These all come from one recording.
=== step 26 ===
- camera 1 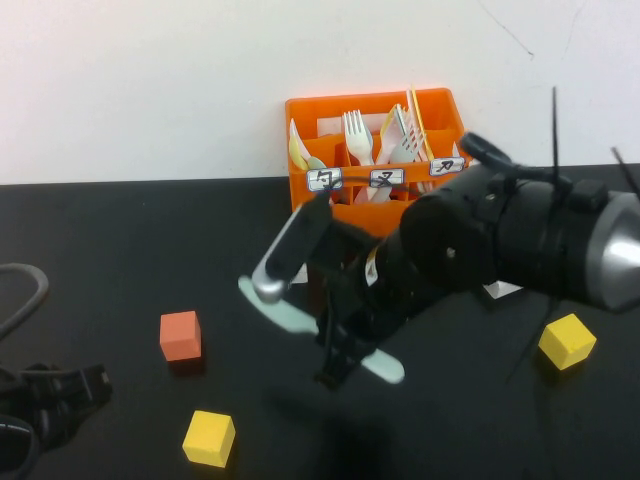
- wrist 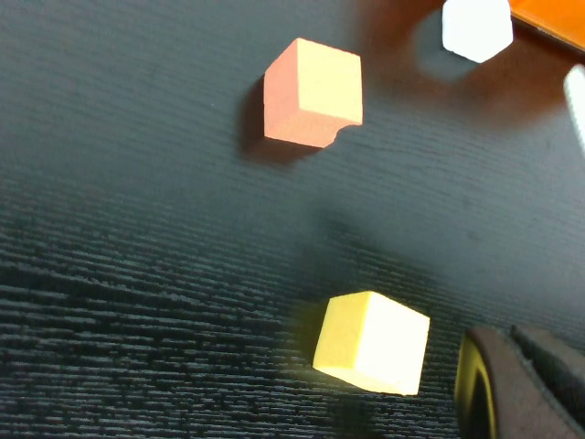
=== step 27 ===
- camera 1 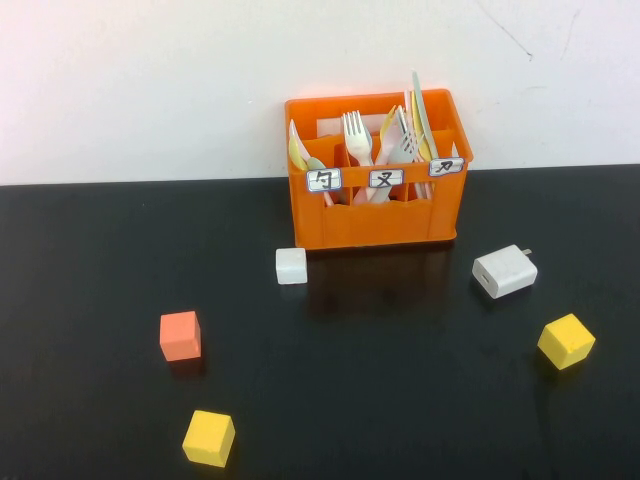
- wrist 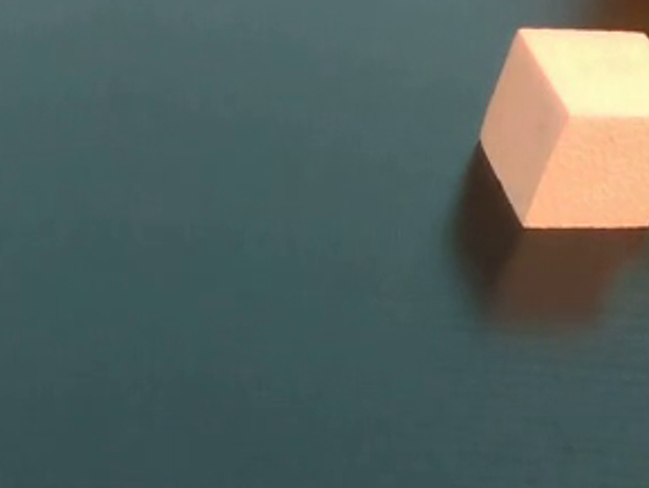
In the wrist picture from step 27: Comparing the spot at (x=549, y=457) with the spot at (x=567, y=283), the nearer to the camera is the spot at (x=549, y=457).
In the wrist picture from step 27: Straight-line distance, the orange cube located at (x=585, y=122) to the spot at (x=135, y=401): 129 millimetres.
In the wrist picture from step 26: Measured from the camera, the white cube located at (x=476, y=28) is 358 millimetres away.
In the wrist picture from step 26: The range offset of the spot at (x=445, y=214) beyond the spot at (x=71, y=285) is 113 millimetres.
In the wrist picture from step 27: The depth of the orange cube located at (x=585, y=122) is 327 millimetres.
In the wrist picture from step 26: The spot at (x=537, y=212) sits 381 millimetres from the camera.
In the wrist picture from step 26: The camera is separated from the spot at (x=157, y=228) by 249 millimetres.
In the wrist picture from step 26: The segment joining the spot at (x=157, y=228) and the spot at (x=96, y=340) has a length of 55 millimetres.
